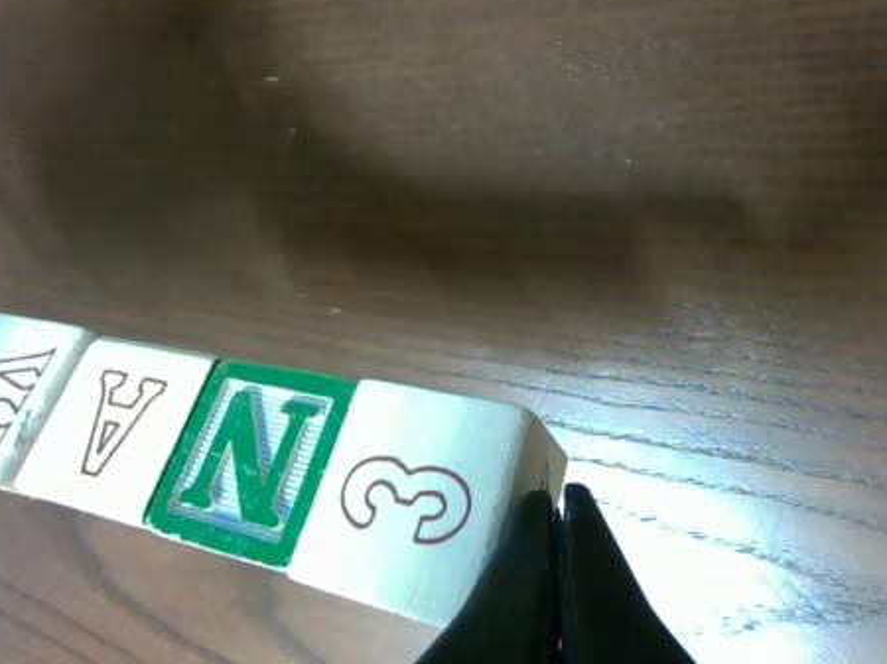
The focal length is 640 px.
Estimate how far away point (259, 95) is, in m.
0.201
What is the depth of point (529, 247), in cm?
17.4
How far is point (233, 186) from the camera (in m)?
0.207
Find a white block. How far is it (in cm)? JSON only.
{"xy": [442, 456], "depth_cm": 9.1}
